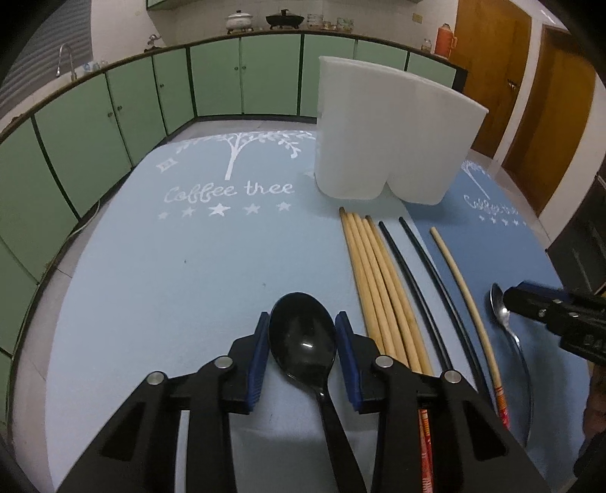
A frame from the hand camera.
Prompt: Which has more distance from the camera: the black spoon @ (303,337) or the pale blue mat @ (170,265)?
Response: the pale blue mat

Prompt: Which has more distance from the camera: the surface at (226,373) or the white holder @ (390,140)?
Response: the white holder @ (390,140)

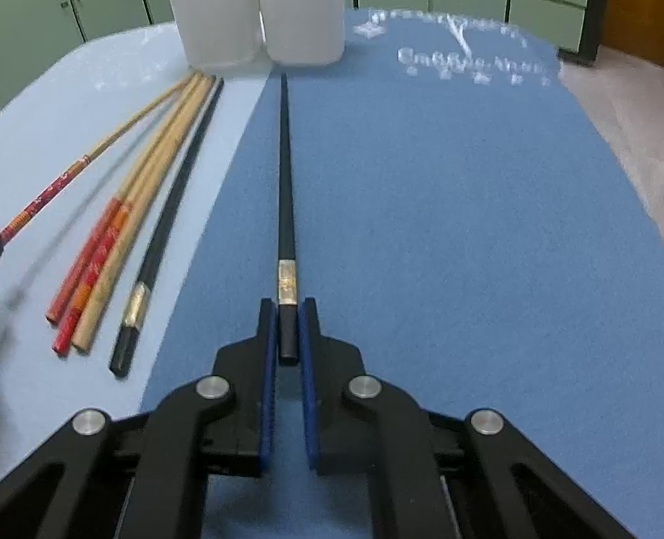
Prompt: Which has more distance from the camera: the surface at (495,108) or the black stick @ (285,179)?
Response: the surface at (495,108)

